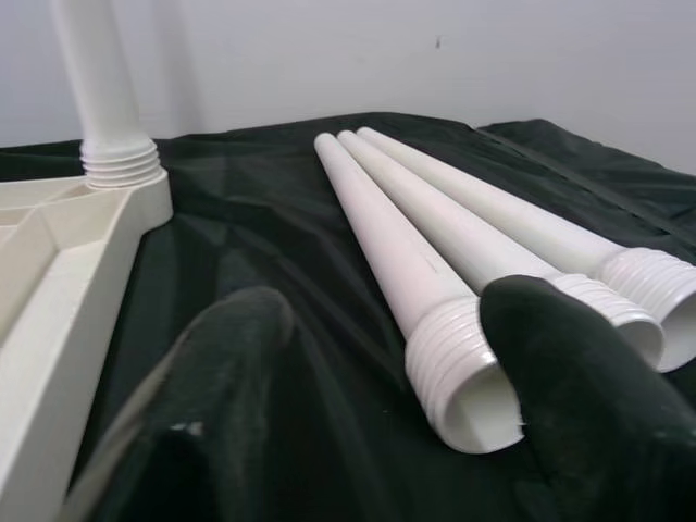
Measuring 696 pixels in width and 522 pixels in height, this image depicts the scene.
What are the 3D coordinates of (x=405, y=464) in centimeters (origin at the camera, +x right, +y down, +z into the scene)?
(1.9, 7.0, 14.5)

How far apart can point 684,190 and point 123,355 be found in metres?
0.47

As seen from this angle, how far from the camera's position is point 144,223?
321mm

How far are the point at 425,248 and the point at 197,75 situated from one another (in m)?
0.39

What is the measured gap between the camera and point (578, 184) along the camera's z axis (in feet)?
1.36

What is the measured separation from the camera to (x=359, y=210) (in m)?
0.28

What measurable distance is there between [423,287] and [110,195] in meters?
0.23

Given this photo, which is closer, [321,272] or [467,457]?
[467,457]

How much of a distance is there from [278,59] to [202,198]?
0.765 ft

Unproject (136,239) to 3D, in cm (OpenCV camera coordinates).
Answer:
(-14.5, -0.9, 29.9)

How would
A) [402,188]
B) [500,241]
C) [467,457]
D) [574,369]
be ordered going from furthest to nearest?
1. [402,188]
2. [500,241]
3. [467,457]
4. [574,369]

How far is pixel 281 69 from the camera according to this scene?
504 millimetres

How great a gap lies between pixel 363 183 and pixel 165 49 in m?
0.31

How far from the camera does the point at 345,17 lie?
500 millimetres

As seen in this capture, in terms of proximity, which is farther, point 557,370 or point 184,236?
point 184,236

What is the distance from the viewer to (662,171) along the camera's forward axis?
43.8 cm

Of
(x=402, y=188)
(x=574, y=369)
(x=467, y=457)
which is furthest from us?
(x=402, y=188)

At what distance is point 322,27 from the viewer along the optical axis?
1.633 ft

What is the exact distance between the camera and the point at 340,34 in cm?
50.6

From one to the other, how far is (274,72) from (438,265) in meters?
0.39

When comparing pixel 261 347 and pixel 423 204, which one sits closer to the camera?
pixel 261 347

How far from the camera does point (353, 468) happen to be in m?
0.14

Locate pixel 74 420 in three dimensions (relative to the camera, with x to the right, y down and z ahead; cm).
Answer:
(-10.5, 6.4, 16.7)
